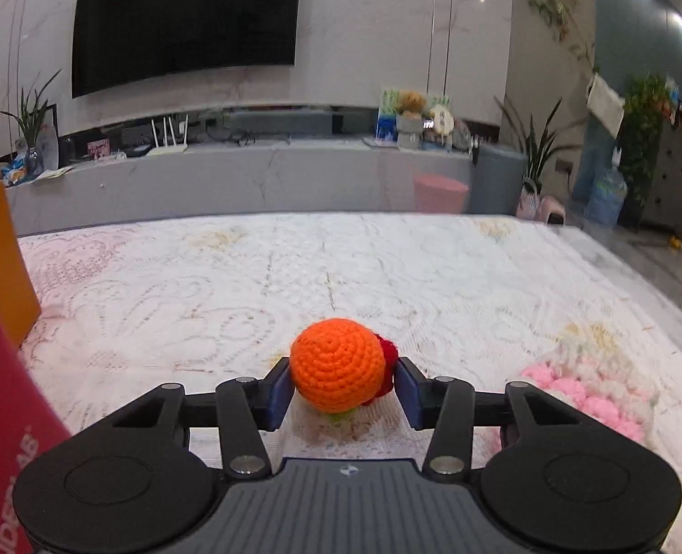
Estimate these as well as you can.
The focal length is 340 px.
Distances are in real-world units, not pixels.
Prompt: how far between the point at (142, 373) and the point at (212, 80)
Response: 5.5 feet

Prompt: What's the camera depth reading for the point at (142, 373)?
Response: 0.6 feet

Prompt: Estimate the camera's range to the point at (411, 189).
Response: 5.2 feet

